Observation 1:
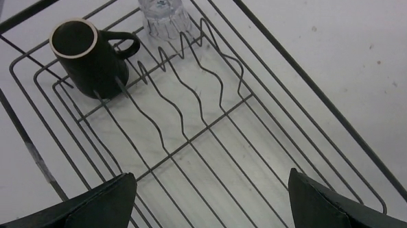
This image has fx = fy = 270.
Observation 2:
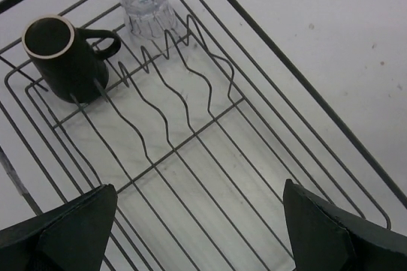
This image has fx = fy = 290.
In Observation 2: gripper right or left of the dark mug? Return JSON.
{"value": "right"}
